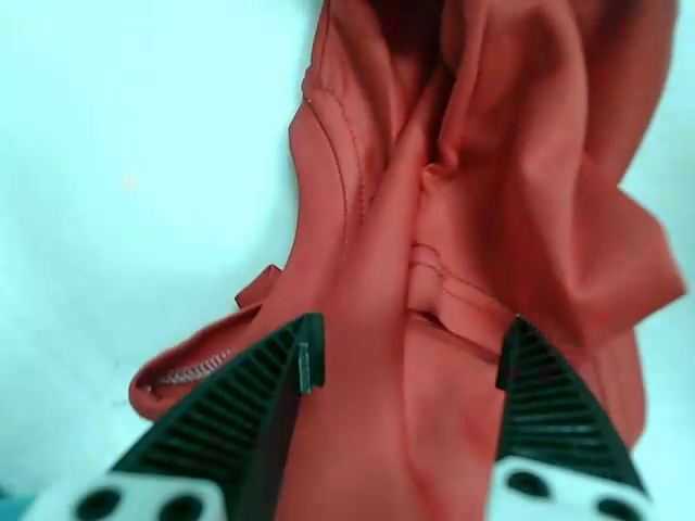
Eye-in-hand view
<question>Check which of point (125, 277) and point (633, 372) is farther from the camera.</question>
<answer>That's point (125, 277).</answer>
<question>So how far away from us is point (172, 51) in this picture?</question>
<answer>Estimated at 186 mm.</answer>
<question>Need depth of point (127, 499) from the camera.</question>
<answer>Roughly 70 mm.</answer>
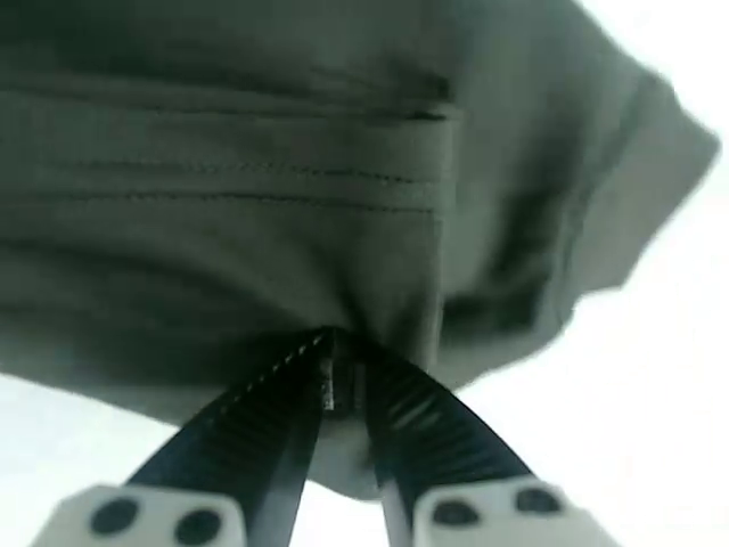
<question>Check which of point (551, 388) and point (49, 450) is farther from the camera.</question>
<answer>That's point (551, 388).</answer>
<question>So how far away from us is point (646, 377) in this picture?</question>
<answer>Estimated at 165 mm.</answer>
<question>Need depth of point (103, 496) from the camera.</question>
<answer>Roughly 73 mm.</answer>
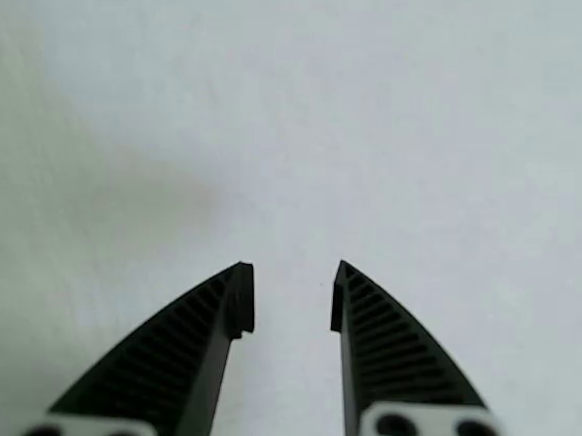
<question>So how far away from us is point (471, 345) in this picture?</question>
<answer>Estimated at 186 mm.</answer>
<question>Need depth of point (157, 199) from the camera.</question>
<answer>Roughly 179 mm.</answer>
